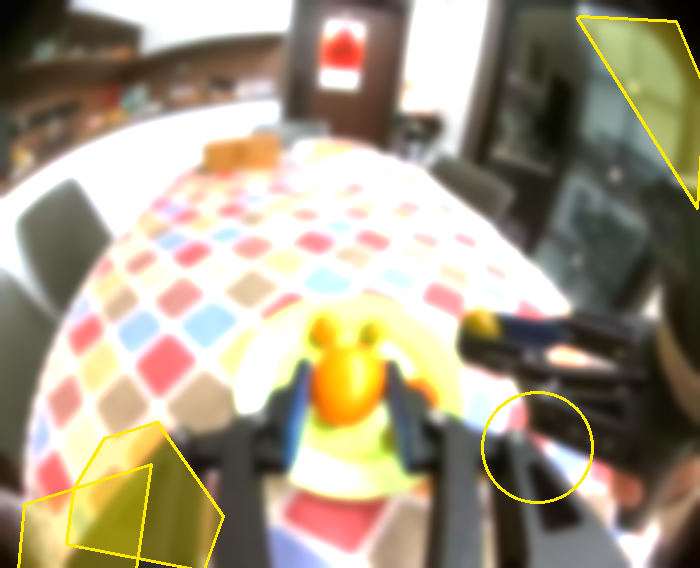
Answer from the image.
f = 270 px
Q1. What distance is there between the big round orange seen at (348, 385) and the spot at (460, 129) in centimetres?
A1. 209.7 centimetres

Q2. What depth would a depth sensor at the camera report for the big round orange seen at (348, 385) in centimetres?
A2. Roughly 10.1 centimetres.

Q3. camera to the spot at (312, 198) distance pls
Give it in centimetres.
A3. Maybe 59.2 centimetres.

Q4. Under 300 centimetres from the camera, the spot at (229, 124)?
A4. yes

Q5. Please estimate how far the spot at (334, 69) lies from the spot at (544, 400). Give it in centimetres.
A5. About 246.0 centimetres apart.

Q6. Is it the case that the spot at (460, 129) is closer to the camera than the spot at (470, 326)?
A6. no

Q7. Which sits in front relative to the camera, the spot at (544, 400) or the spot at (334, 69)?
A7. the spot at (544, 400)

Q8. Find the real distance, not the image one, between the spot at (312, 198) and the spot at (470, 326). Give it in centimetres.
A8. approx 53.3 centimetres

